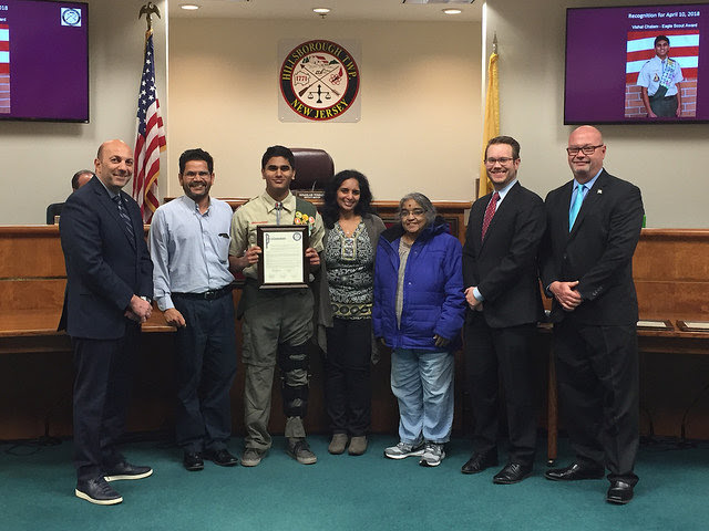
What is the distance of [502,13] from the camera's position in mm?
6938

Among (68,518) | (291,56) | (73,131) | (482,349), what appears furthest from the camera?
(291,56)

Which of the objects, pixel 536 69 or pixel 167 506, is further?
pixel 536 69

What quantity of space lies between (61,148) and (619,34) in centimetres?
435

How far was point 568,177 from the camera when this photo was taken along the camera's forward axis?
22.8 ft

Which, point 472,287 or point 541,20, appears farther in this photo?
point 541,20

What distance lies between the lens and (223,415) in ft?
14.7

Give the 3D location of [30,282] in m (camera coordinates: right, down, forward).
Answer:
(-1.77, 0.09, 4.77)

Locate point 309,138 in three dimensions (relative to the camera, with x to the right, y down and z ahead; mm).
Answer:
(-464, -1312, 9039)

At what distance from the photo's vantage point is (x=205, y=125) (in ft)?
29.5

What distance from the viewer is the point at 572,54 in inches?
264

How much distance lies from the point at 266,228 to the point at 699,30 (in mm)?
4051

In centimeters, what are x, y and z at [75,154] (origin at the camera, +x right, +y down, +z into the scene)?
(-214, -86, 672)

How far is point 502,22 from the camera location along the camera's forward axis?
6.95 meters

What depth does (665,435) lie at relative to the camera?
16.3 ft

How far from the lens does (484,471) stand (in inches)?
173

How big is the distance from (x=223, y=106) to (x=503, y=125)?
3.29 metres

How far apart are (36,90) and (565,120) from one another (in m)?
4.01

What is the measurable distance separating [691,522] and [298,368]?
1.99 metres

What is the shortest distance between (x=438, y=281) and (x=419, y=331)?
273mm

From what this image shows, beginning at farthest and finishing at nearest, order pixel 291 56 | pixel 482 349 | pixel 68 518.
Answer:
1. pixel 291 56
2. pixel 482 349
3. pixel 68 518

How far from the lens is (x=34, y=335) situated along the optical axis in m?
4.31
